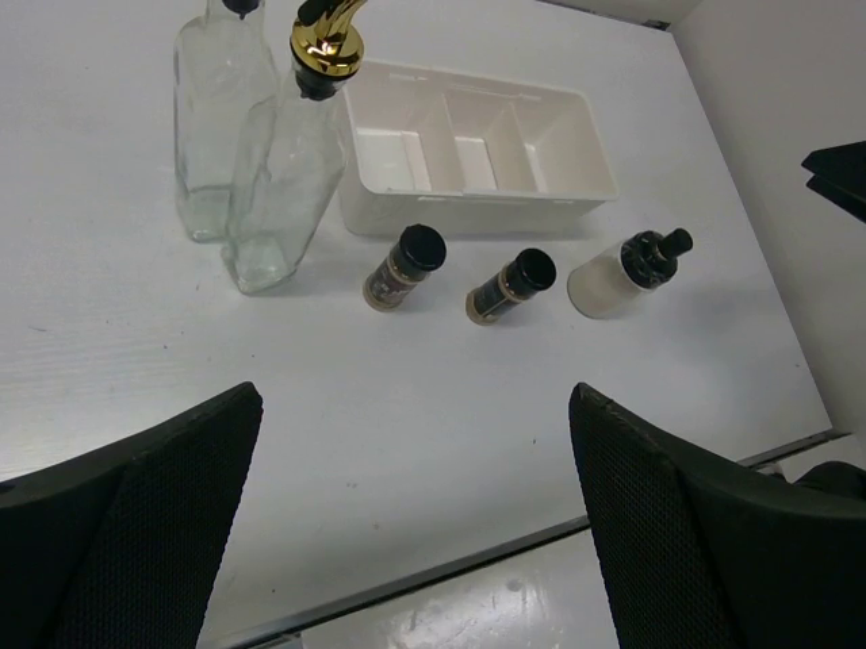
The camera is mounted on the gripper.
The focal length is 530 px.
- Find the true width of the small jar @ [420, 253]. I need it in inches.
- 1.4 inches.
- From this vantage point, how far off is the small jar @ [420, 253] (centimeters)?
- 42.2 centimeters.
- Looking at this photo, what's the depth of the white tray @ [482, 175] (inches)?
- 24.2 inches.
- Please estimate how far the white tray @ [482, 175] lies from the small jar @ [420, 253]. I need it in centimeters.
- 23.6 centimeters.
